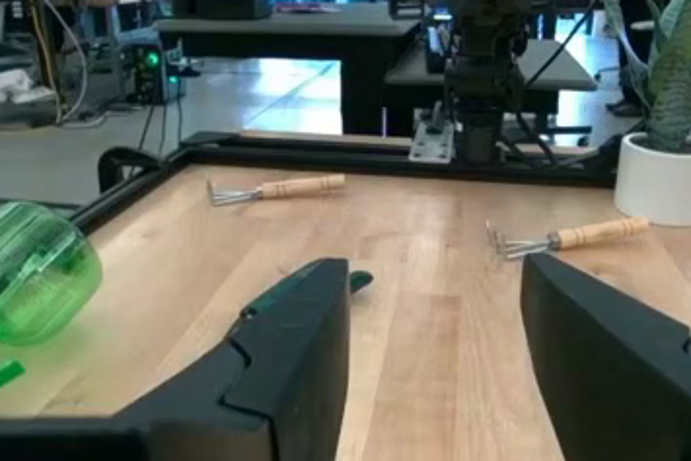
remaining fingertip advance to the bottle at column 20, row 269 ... 255 millimetres
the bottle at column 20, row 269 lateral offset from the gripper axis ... 235 millimetres to the left
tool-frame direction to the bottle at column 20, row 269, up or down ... down
